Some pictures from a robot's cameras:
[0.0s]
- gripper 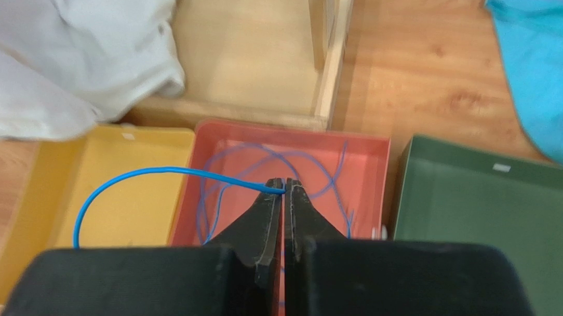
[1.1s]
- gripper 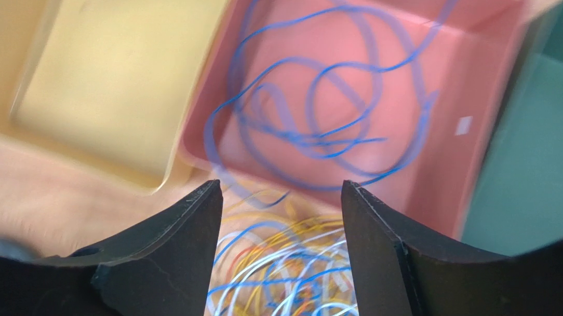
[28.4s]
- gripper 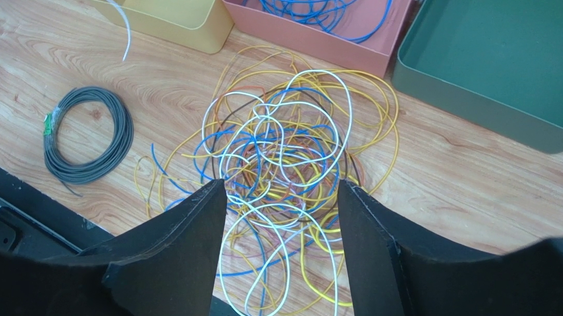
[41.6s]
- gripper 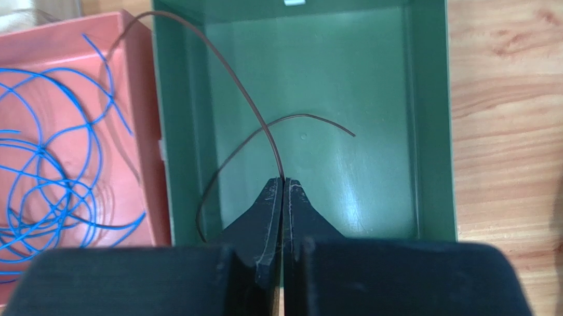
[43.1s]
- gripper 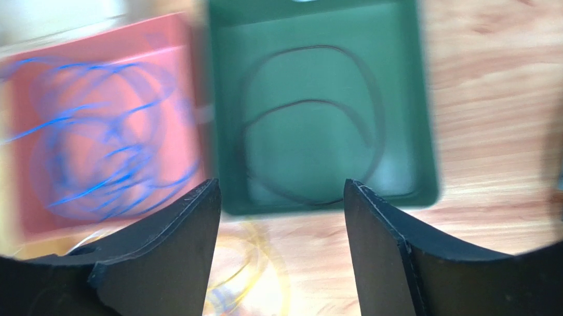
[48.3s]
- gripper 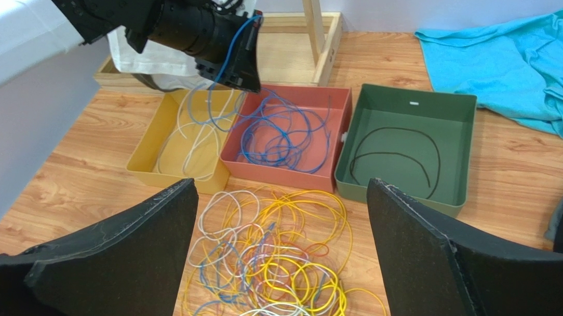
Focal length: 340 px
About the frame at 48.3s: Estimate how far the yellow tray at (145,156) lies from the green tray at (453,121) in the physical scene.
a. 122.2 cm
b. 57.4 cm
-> b
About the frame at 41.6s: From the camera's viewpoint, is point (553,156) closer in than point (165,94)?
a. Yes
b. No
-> b
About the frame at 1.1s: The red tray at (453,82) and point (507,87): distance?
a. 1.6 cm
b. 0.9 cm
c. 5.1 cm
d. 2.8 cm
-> c
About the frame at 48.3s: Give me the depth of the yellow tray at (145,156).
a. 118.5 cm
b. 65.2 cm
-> b
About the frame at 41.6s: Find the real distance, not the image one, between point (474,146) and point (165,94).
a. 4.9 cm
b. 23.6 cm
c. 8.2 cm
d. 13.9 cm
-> b
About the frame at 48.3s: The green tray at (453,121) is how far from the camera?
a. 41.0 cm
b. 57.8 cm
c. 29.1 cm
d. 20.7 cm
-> b
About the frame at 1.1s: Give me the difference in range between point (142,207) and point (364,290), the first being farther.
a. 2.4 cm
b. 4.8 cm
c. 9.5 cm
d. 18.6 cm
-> d
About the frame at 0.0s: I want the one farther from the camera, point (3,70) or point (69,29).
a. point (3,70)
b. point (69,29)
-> b
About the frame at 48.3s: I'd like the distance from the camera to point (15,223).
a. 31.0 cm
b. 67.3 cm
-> b
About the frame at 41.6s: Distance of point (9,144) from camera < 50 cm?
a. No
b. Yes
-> b
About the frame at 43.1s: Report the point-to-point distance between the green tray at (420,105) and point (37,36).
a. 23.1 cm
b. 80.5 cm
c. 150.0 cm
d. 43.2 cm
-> d
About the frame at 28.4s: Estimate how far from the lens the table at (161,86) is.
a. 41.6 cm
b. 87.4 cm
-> a
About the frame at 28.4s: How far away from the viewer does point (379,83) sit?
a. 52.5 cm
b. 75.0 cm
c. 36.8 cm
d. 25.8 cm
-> c
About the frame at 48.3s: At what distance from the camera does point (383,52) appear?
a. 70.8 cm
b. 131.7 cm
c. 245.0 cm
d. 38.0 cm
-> a
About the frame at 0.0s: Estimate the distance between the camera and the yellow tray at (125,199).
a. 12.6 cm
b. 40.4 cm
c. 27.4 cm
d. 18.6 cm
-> b
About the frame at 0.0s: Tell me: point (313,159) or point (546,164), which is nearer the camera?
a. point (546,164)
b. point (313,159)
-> a
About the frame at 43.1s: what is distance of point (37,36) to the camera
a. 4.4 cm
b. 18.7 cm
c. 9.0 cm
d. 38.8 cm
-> d
